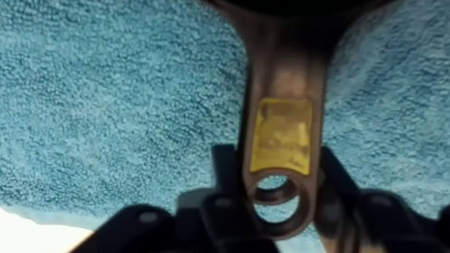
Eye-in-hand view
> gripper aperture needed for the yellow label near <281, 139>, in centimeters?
1.6
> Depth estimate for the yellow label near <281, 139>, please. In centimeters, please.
14.6
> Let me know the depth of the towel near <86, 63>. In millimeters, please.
193
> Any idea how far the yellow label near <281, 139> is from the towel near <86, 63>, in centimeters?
8.2
